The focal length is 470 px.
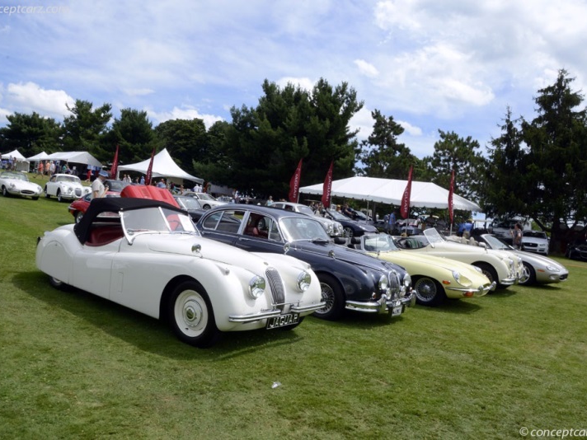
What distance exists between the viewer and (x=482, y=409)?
14.3ft

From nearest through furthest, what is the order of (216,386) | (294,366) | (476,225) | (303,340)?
(216,386), (294,366), (303,340), (476,225)

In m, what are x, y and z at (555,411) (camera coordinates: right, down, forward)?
(2.52, 1.85, 4.48)

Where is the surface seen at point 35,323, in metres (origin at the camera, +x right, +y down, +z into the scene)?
(-2.95, 1.18, 5.33)

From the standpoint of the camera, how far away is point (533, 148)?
3328 cm

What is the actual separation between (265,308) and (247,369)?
0.71 meters

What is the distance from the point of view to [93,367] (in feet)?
14.2

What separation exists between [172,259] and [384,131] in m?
58.6

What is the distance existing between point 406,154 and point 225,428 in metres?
57.5

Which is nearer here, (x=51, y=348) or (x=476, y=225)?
(x=51, y=348)

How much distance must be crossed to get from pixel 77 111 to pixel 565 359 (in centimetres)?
7080

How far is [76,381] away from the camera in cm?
402

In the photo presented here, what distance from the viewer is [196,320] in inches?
204

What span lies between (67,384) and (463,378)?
13.2ft

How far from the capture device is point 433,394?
15.1 feet

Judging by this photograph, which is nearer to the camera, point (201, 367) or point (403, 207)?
point (201, 367)

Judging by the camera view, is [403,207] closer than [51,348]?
No

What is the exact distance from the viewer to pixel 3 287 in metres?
6.60

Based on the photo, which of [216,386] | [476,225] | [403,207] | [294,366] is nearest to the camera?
[216,386]

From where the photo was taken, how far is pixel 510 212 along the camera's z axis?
33628 mm

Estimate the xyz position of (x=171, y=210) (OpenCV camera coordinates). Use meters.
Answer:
(-1.78, -0.14, 6.80)

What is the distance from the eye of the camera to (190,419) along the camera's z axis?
359 cm

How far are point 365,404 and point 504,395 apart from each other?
1655 mm
